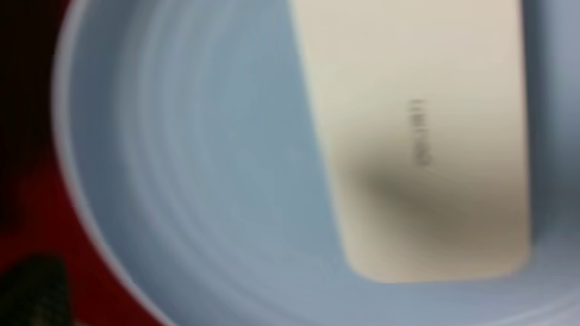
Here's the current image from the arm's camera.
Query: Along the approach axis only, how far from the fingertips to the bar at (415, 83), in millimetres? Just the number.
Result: 94
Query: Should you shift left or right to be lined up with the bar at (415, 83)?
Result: right
